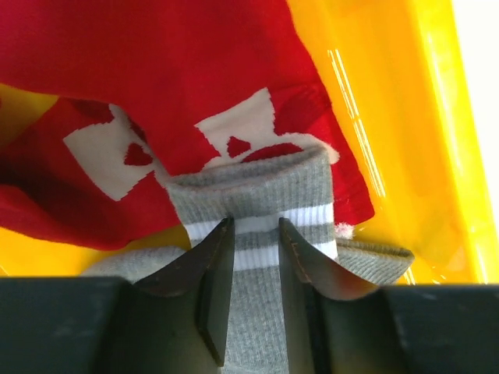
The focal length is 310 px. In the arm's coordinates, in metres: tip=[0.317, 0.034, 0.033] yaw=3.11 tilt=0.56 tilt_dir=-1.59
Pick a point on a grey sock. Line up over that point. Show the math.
Grey sock: pixel (256, 190)
Going straight down, the gripper lands at: (255, 226)
Gap right in the image ~ 0.001 m
Gap up in the image ~ 0.022 m
Image right, in the arm's axes = (cos(yaw), sin(yaw)) = (cos(3.11), sin(3.11)) = (-1.000, 0.032)
Image up, in the arm's axes = (-sin(yaw), cos(yaw)) = (-0.032, -1.000)
Move = gap right * image right + gap up * image up = 0.001 * (-1.000, 0.032) + 0.022 * (-0.032, -1.000) = (-0.002, -0.022) m
Goal = tip + move = (0.317, 0.034) + (-0.002, -0.022) = (0.315, 0.012) m
Distance to move = sqrt((-0.002)**2 + (-0.022)**2) = 0.022 m
Lined up before the move (within 0.02 m)? 0.022 >= 0.02, so no
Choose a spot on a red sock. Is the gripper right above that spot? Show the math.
Red sock: pixel (156, 70)
Going straight down, the gripper lands at: (255, 226)
Gap right in the image ~ -0.034 m
Gap up in the image ~ 0.071 m
Image right, in the arm's axes = (cos(yaw), sin(yaw)) = (cos(3.11), sin(3.11)) = (-1.000, 0.032)
Image up, in the arm's axes = (-sin(yaw), cos(yaw)) = (-0.032, -1.000)
Move = gap right * image right + gap up * image up = -0.034 * (-1.000, 0.032) + 0.071 * (-0.032, -1.000) = (0.032, -0.072) m
Goal = tip + move = (0.317, 0.034) + (0.032, -0.072) = (0.349, -0.038) m
Distance to move = sqrt(0.032**2 + (-0.072)**2) = 0.079 m
Lined up (within 0.02 m)? 0.079 >= 0.02, so no
